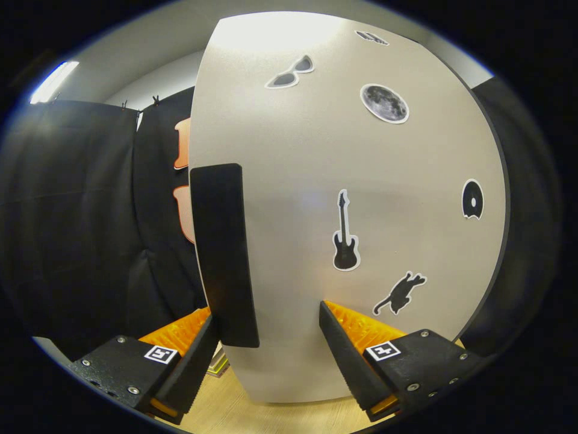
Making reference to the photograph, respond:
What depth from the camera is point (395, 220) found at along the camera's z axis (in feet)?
0.434

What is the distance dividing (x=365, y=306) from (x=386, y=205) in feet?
0.308

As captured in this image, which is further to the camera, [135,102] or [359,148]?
[135,102]

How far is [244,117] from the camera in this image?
0.430 ft

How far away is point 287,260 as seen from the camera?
0.139 metres

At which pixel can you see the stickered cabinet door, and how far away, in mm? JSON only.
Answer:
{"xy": [360, 181], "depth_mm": 132}

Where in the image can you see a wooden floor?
[240,410]

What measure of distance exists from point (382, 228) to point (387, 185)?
3.6 centimetres

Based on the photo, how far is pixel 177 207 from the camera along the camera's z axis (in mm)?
690

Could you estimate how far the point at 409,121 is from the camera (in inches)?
4.87

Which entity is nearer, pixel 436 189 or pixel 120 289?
pixel 436 189

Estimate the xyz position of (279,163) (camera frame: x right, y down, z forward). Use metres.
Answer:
(-0.006, -0.043, 0.133)

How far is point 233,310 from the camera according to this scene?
0.114m

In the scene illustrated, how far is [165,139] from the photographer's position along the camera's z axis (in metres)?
0.673

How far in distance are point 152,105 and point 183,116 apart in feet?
0.938

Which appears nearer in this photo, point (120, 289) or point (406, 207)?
point (406, 207)

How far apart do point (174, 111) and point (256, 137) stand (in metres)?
0.862

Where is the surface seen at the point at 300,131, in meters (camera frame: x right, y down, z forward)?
(0.009, -0.071, 0.131)

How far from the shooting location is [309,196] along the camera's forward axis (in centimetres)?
13.4
